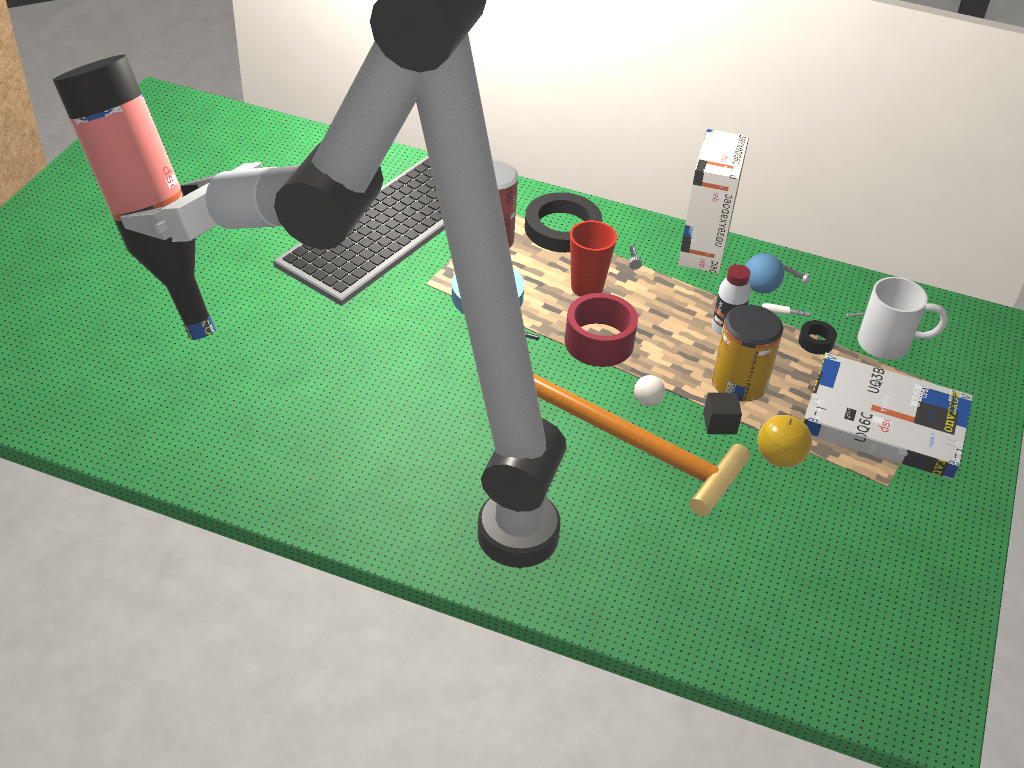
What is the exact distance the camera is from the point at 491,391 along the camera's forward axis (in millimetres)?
1308

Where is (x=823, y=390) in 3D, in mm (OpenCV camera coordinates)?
(403, 8, 1658)

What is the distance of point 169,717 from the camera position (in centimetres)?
205.7

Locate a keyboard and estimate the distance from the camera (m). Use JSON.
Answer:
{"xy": [372, 239], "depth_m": 1.847}

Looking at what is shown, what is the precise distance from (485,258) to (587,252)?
0.556 meters

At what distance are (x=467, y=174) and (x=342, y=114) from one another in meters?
0.120

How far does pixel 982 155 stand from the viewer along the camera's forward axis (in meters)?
2.030

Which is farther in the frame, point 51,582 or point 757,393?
point 51,582

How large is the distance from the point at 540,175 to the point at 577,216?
1.516ft

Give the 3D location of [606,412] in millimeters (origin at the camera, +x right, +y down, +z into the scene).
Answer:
(119, 36, 1613)

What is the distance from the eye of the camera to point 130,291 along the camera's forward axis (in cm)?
176.7

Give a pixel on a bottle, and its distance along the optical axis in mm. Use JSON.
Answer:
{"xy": [731, 294], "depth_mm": 1710}

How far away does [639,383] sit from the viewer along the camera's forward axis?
1.642m

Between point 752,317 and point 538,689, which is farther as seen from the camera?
point 538,689

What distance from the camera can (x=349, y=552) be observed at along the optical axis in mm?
1471

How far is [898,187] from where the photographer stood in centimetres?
212.1

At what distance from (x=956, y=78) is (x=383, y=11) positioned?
4.025 ft

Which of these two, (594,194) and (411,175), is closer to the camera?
(411,175)

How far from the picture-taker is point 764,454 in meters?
1.573
